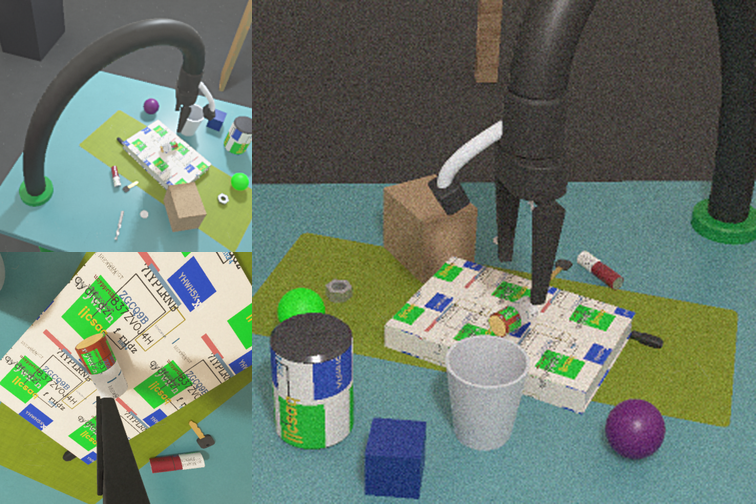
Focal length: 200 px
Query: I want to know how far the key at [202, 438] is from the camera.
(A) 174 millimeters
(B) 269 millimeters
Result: B
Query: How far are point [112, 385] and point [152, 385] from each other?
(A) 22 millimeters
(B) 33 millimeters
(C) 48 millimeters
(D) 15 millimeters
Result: C
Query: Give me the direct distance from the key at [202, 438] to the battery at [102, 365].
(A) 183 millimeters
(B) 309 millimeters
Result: A
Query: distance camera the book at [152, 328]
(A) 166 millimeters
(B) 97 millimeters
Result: A
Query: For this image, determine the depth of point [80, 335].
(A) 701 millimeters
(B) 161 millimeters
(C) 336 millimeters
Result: B
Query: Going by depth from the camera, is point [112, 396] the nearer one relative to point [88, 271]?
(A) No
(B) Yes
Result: A
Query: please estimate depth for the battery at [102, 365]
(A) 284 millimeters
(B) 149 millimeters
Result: B
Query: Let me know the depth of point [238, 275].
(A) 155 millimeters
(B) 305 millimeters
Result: A
